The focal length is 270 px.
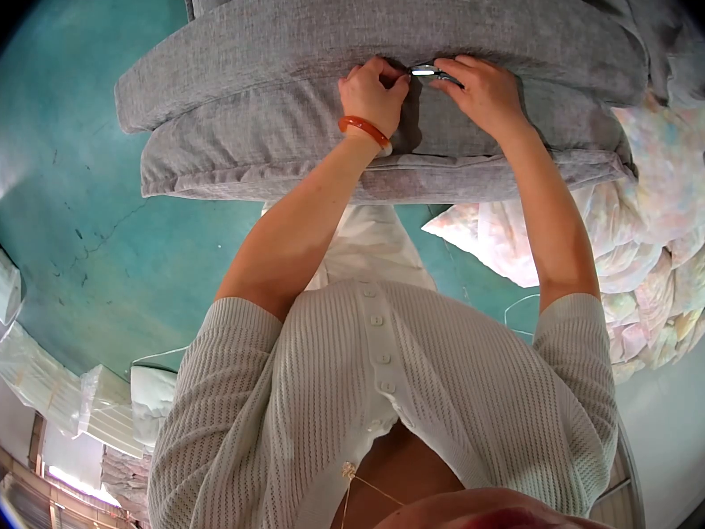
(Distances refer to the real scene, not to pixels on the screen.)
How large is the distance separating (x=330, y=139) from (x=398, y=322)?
0.792 feet

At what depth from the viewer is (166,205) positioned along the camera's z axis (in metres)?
1.11

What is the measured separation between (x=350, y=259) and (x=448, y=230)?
0.94m

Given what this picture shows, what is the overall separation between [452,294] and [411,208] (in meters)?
0.76

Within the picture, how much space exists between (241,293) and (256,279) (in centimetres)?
1.9

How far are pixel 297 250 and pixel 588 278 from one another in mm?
320

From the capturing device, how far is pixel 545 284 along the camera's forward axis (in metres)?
0.27

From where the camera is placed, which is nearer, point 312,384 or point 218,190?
point 312,384

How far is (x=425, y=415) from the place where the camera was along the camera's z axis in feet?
0.52

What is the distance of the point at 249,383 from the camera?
0.18 metres

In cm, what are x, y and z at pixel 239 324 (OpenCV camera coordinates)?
(-9.4, 4.9, 21.1)

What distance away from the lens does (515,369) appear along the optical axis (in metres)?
0.19

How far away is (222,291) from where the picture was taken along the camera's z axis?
9.23 inches

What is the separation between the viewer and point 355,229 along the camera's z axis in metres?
0.52

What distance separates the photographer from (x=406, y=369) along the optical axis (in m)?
0.20

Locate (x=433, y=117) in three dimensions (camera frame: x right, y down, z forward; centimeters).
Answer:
(9.8, -18.2, 29.0)

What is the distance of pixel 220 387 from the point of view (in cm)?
16.5

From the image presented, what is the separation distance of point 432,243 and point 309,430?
1.33m

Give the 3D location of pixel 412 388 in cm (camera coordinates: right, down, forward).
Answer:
(4.2, 8.8, 17.8)
